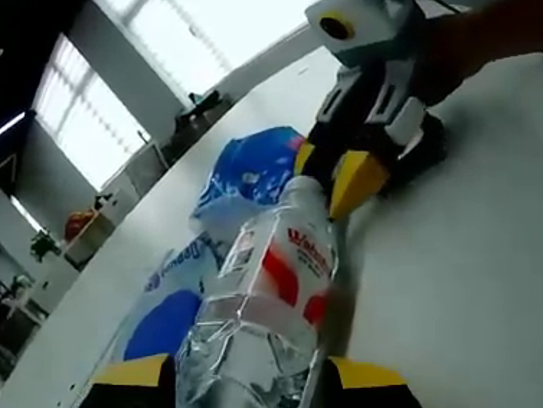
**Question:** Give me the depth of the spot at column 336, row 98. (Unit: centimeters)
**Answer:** Around 24.7 centimeters

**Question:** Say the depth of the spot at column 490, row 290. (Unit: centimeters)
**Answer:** Around 11.7 centimeters

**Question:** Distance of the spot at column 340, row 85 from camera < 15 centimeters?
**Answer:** No

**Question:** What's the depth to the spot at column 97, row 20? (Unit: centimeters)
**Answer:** Around 254.9 centimeters

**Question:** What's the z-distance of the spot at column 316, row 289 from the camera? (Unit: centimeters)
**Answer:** Around 15.1 centimeters

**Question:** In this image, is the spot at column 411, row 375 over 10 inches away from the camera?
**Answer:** No

